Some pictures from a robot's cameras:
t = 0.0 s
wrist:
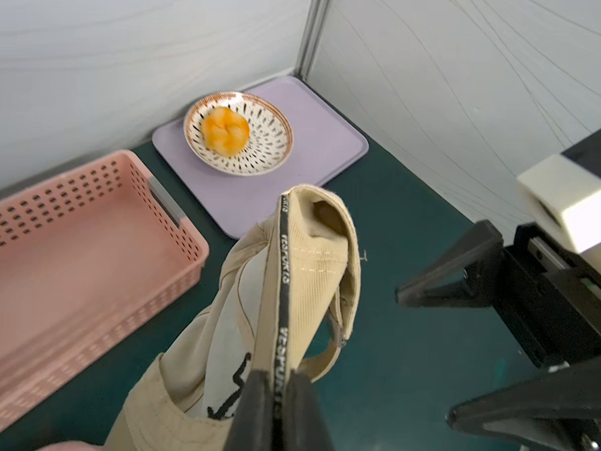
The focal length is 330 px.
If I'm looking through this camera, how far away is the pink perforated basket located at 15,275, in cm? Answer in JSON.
{"result_cm": 41.8}

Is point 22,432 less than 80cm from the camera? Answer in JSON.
{"result": true}

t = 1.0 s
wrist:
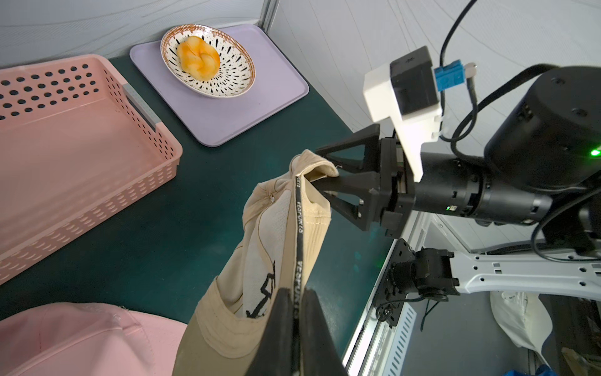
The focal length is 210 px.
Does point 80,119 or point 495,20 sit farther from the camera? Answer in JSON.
{"result": "point 495,20"}

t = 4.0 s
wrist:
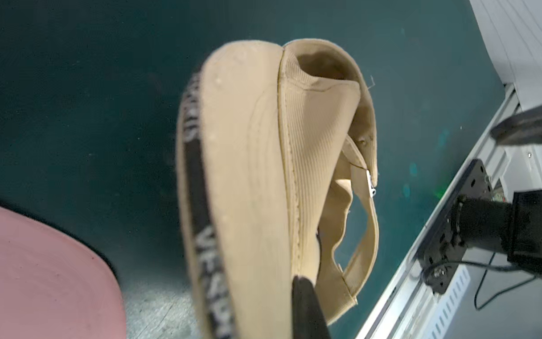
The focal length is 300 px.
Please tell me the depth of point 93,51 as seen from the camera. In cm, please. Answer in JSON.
{"result_cm": 20.2}

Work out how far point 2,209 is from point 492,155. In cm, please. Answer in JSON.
{"result_cm": 62.1}

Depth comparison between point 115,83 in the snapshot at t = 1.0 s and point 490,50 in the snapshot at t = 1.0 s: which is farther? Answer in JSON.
{"result": "point 490,50 in the snapshot at t = 1.0 s"}

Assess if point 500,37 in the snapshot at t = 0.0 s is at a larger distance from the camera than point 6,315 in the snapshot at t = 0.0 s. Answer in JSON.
{"result": true}

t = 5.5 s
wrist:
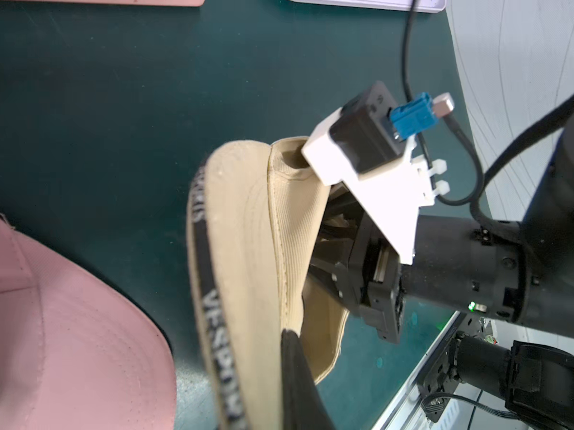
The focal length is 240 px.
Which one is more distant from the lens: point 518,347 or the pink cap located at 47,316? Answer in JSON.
{"result": "point 518,347"}

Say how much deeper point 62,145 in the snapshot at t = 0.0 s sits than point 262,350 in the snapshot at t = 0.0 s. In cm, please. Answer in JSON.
{"result_cm": 39.5}

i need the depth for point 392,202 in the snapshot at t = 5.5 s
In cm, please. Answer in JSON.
{"result_cm": 12.3}

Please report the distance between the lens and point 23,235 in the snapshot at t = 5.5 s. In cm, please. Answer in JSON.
{"result_cm": 12.9}

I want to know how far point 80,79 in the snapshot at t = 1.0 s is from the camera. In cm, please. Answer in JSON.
{"result_cm": 33.9}

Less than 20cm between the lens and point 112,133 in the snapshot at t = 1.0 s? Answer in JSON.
{"result": false}

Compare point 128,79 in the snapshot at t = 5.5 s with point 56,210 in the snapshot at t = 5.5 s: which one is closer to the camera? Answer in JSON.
{"result": "point 56,210 in the snapshot at t = 5.5 s"}

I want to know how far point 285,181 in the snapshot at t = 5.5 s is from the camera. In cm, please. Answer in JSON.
{"result_cm": 11.6}

